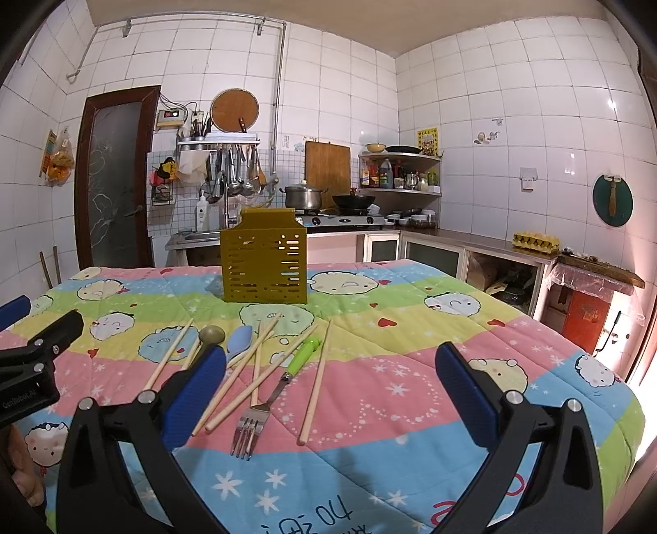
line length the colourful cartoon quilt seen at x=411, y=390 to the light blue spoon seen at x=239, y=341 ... 207 millimetres.
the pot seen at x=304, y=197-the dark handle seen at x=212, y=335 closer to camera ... The dark handle.
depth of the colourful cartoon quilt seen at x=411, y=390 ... 214 millimetres.
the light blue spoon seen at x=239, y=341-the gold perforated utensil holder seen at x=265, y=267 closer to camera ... The light blue spoon.
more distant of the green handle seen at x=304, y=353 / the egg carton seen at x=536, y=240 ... The egg carton.
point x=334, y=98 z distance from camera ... 1886 millimetres.
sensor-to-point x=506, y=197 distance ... 1514 millimetres.
